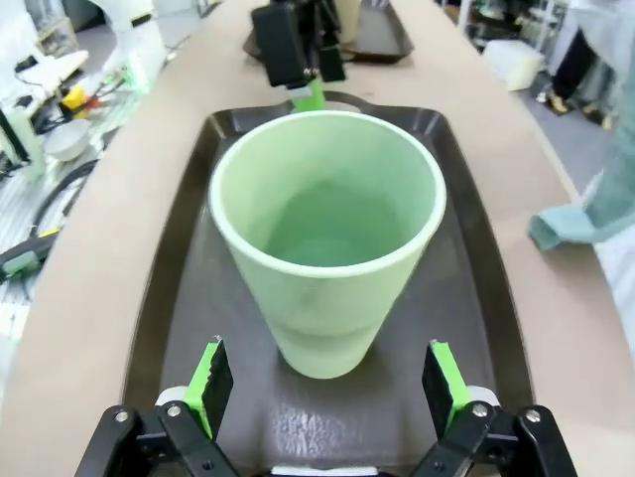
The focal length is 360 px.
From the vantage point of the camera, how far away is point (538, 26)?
2317 mm

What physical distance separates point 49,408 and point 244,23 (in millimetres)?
773

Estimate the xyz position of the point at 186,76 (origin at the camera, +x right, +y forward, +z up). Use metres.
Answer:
(-0.228, 0.528, 0.286)

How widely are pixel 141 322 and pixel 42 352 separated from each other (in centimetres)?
13.2

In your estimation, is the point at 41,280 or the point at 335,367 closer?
the point at 335,367

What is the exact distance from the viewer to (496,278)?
0.27 m

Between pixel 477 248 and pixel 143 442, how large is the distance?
28.3 cm

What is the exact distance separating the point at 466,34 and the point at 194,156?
10.170ft

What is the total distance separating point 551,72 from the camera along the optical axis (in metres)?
2.41

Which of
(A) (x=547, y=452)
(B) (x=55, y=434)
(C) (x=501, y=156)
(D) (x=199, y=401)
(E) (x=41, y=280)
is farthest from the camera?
(C) (x=501, y=156)

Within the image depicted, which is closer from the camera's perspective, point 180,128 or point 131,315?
point 131,315

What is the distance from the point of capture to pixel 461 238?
309 millimetres

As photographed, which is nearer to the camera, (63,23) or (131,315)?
(131,315)

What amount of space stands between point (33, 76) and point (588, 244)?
4.739 ft

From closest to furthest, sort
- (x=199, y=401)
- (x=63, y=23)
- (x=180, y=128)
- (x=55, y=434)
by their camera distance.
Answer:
(x=199, y=401)
(x=55, y=434)
(x=180, y=128)
(x=63, y=23)

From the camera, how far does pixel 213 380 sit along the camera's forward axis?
11.6 cm

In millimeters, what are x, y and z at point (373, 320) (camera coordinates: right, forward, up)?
(22, 150, -31)

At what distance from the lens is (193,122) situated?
437 millimetres

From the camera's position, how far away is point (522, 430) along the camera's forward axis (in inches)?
3.15

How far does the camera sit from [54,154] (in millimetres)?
590

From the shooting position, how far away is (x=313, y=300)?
120 millimetres

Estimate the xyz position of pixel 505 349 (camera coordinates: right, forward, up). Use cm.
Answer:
(13.5, 23.5, -7.6)

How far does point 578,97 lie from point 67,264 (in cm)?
321.6
